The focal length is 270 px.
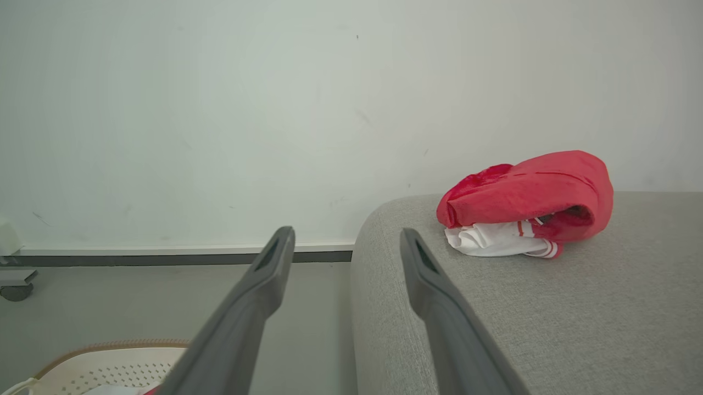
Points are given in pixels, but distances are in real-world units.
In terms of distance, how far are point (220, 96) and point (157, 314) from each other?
0.554 m

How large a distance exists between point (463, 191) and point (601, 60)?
604 mm

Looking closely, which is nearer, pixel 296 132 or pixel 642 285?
pixel 642 285

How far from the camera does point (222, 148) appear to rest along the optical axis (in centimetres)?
64.8

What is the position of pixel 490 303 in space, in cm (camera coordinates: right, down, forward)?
(13.7, 8.3, 25.6)

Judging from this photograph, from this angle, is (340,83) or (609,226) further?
(340,83)

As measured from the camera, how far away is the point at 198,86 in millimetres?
576

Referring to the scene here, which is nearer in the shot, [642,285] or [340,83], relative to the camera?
[642,285]

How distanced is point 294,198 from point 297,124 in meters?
0.196

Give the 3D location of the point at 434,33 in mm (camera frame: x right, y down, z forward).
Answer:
(177, -389, 548)

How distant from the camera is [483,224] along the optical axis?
0.996 feet

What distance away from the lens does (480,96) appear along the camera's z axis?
2.028ft

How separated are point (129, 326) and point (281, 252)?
2.550 feet

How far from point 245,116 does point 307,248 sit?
15.49 inches

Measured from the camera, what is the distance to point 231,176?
2.245 feet

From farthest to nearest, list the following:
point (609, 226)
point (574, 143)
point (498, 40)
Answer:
point (574, 143) → point (498, 40) → point (609, 226)

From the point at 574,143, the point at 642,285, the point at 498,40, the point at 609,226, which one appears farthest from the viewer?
the point at 574,143

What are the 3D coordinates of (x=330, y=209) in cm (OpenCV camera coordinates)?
(-5.6, -2.5, 75.1)

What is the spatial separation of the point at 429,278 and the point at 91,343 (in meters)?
0.823

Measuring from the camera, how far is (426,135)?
658mm

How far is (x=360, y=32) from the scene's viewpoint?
542 millimetres

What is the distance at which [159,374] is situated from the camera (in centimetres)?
44.3

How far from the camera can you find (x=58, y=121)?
589 millimetres
